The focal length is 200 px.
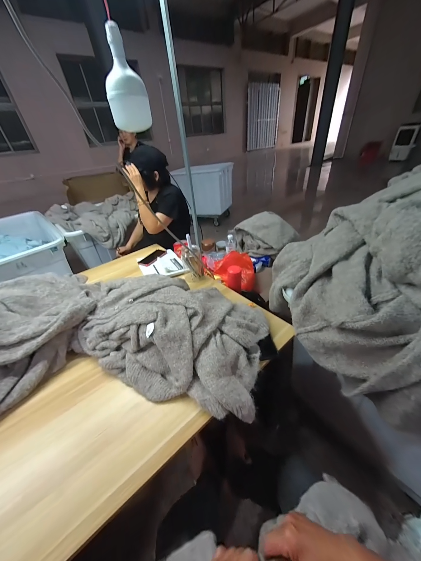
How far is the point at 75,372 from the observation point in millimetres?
615

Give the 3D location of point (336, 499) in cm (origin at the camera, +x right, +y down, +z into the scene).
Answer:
(25.3, 44.0, 41.0)

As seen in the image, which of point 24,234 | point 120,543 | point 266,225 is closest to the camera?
point 120,543

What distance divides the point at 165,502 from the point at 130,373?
73.4 centimetres

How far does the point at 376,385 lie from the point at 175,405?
485 millimetres

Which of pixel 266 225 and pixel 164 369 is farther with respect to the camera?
pixel 266 225

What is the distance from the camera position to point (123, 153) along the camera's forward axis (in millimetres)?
2077

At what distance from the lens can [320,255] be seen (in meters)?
0.643

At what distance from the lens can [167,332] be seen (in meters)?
0.557

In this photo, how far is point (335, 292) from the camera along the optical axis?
56.7 cm

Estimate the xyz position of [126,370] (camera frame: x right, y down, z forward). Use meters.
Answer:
(-0.232, 0.249, 0.565)

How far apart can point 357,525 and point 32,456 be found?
0.667 m

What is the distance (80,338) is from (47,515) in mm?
382

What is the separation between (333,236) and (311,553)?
68.3 cm

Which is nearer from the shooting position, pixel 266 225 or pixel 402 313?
pixel 402 313

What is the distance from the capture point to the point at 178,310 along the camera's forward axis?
61.6 centimetres

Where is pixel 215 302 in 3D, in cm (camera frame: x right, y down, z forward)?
(1.5, 7.2, 65.7)

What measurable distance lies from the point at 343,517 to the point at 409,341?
1.172 feet

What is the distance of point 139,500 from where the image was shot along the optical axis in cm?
81.0

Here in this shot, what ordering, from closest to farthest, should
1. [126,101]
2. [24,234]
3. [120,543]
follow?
[126,101] → [120,543] → [24,234]

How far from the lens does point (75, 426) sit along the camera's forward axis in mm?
488

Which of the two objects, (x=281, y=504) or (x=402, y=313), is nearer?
(x=402, y=313)

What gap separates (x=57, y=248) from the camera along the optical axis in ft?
4.458
